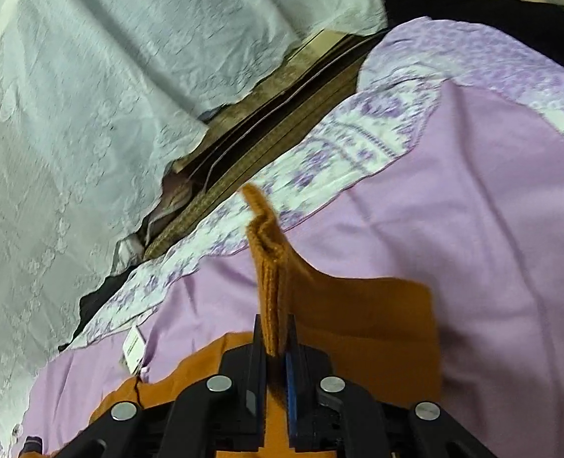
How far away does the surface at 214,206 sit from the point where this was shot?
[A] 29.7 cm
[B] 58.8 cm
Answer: B
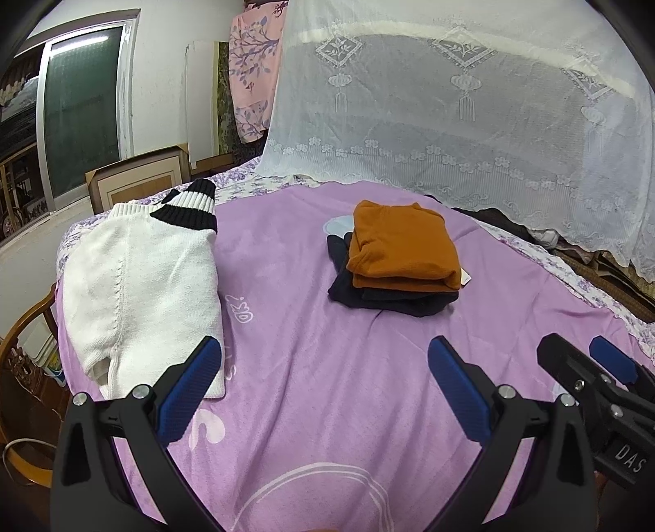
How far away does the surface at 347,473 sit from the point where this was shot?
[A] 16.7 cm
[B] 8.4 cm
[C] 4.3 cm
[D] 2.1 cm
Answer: A
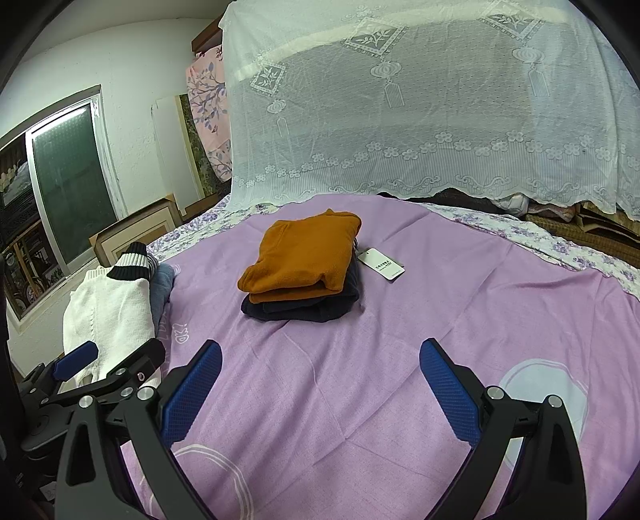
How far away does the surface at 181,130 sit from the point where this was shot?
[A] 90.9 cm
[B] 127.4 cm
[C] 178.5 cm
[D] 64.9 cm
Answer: B
